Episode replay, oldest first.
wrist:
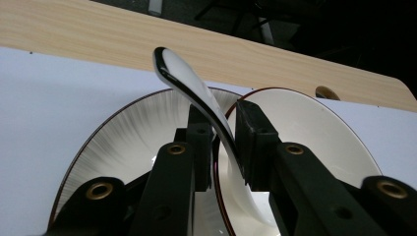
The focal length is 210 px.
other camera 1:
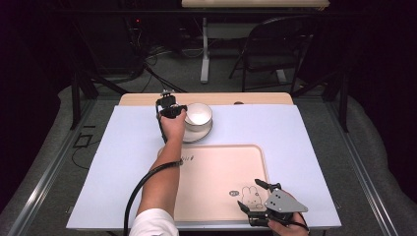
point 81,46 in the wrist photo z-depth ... 20.7 cm
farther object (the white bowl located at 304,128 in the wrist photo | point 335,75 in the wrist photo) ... point 335,75 in the wrist photo
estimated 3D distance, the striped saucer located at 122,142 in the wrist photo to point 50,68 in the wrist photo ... 9.0 cm
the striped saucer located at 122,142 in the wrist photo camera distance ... 13.9 cm
